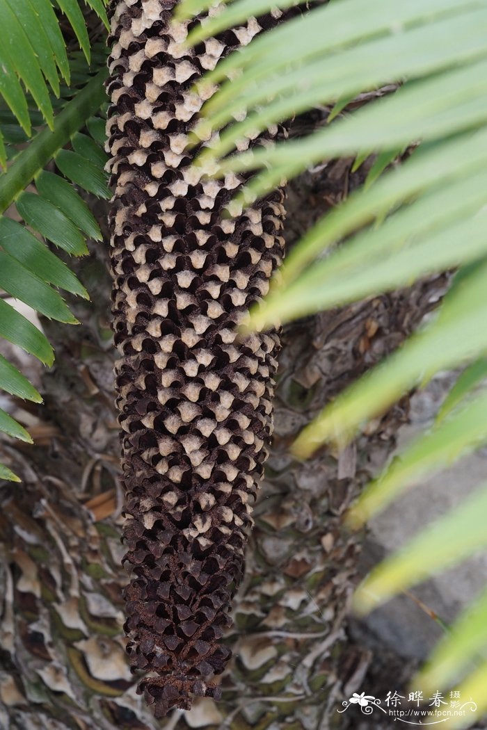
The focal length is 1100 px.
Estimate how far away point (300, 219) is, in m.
0.77
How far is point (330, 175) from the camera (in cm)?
75.7
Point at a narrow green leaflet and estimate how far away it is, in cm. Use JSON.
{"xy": [51, 222], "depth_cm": 66.1}
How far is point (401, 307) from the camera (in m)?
0.83
